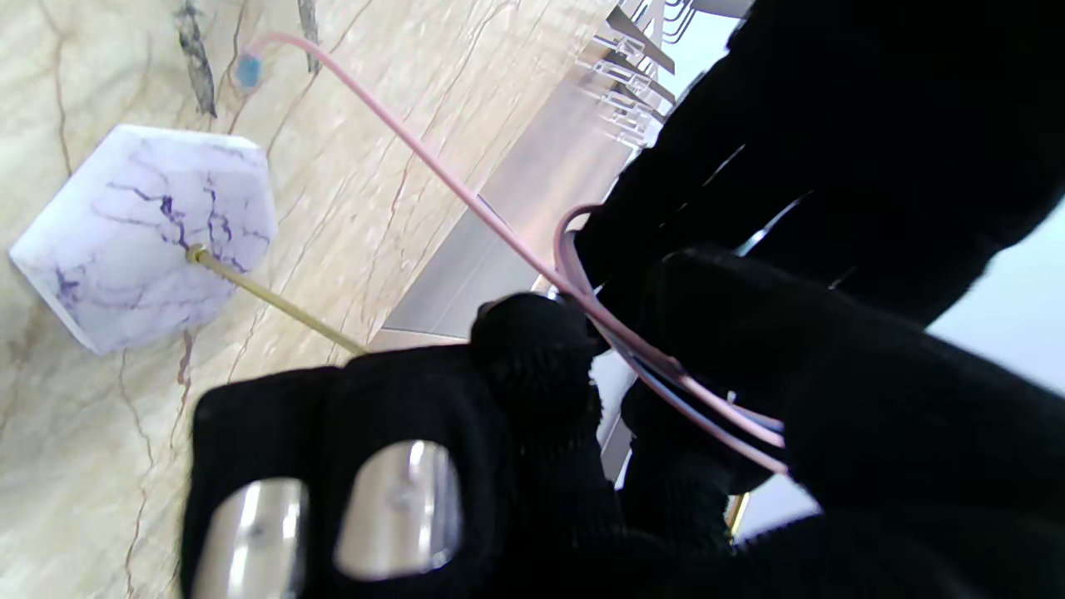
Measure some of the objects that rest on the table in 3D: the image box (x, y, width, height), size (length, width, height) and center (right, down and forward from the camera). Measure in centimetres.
white marble hexagonal stand: [10, 125, 266, 229], [9.4, 7.2, 1.6], [-14.2, -2.4, 17.5] cm

